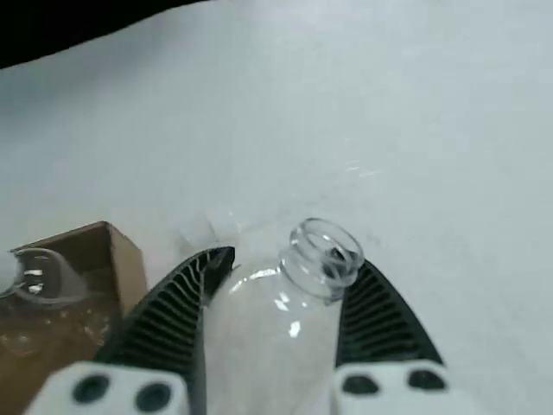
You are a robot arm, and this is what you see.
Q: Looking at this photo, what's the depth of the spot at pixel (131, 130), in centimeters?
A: 37.6 cm or so.
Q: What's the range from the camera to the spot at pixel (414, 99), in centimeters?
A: I'd say 36.3 cm.
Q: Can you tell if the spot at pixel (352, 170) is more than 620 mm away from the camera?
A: No
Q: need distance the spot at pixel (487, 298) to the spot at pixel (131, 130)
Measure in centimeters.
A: I get 33.4 cm.
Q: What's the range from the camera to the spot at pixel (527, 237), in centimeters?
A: Its depth is about 29.0 cm.
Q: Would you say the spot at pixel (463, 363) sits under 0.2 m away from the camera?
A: No
